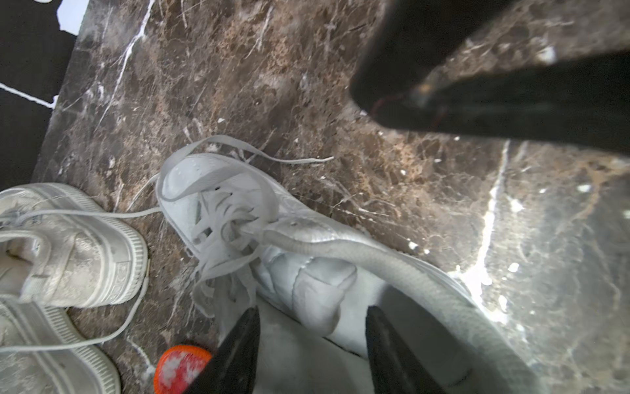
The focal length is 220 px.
the white shoe at (79, 371) lateral side ... left
the white shoe at (79, 371) depth (from camera) ... 239 mm
